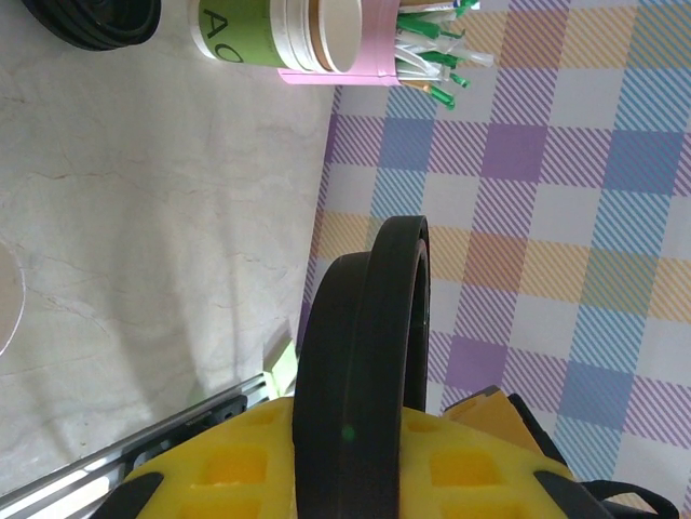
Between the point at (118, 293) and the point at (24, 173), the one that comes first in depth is the point at (24, 173).
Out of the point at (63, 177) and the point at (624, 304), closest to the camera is the point at (63, 177).
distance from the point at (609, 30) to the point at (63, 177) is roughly 0.73 meters
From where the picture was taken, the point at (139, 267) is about 0.39 meters away.
